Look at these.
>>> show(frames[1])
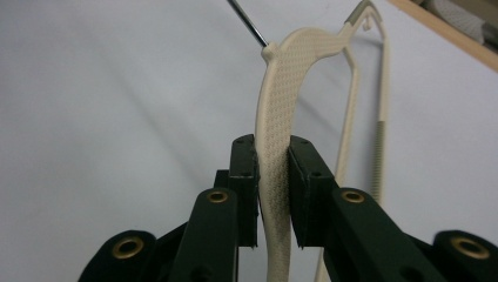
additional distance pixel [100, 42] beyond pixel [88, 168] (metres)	0.058
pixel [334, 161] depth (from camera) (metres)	0.183
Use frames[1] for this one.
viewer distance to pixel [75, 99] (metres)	0.177
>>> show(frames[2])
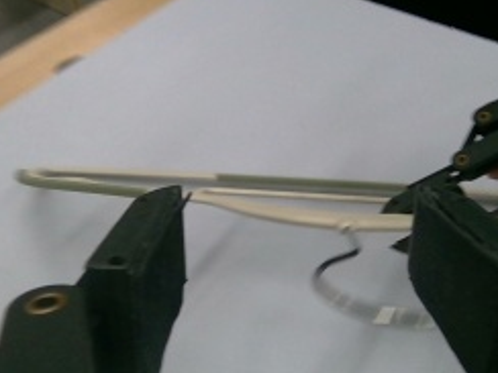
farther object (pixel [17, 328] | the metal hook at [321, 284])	metal hook at [321, 284]
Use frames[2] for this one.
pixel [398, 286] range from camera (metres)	0.270
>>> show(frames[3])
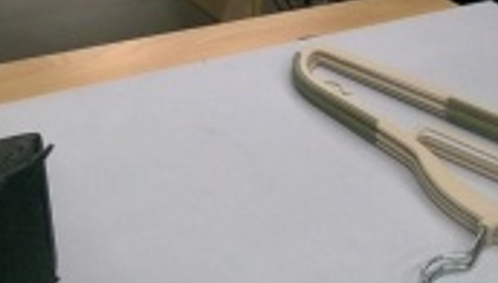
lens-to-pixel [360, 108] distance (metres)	0.470
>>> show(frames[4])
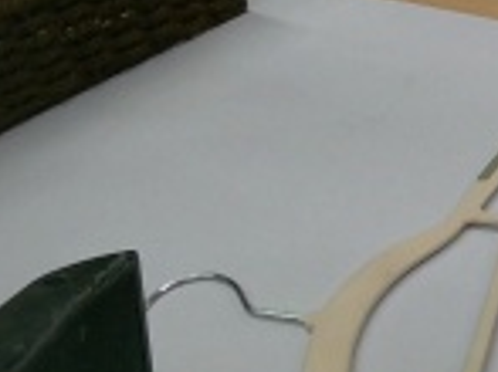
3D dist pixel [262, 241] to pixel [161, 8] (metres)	0.248
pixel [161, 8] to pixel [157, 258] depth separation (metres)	0.179
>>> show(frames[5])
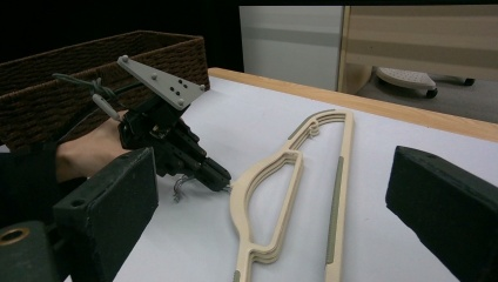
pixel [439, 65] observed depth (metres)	1.201
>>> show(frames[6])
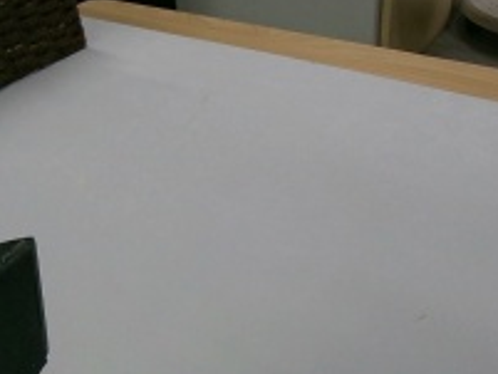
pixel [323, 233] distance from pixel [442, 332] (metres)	0.087
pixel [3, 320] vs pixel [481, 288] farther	pixel [481, 288]
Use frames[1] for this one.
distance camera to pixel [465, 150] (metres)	0.208
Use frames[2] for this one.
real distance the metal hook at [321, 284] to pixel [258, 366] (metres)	0.063
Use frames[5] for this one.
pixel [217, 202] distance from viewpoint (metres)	0.308
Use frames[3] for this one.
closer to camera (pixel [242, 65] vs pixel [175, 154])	pixel [175, 154]
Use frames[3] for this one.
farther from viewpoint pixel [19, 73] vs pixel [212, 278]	pixel [19, 73]
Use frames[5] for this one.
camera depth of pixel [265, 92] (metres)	0.557
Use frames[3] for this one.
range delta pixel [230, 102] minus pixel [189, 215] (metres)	0.108
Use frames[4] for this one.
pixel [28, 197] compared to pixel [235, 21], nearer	pixel [28, 197]
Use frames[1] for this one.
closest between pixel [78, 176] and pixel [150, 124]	pixel [78, 176]
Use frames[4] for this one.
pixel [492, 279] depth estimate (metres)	0.292
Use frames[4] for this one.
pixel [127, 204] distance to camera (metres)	0.404
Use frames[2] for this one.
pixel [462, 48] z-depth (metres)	0.424
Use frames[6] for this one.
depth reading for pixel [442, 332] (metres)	0.247
